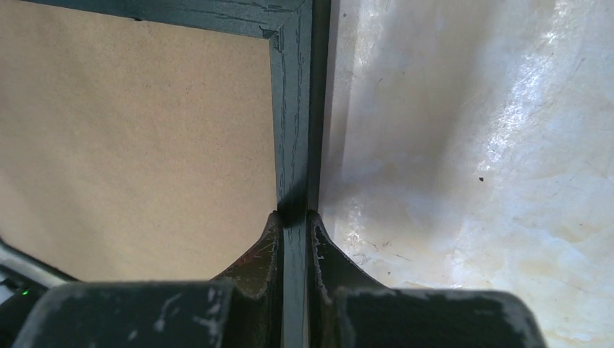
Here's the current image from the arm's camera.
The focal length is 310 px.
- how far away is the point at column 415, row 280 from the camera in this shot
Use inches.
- Somewhere near 6.2 inches.
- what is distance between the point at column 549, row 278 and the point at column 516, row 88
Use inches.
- I get 3.3 inches.
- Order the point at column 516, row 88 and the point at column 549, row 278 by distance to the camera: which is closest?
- the point at column 516, row 88
